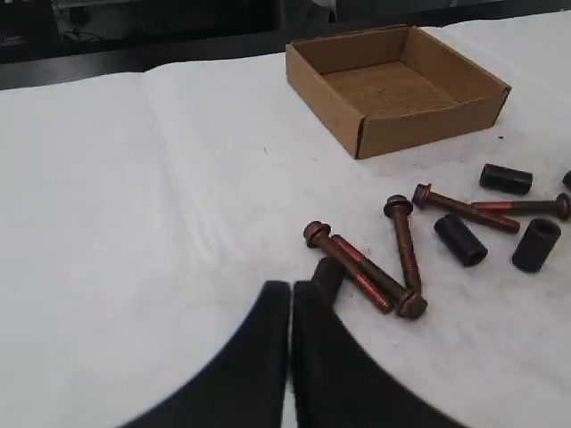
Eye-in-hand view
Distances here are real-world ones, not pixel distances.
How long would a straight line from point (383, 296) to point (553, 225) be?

~11.4 cm

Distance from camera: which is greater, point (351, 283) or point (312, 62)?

point (312, 62)

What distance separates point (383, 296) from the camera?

~25.3 cm

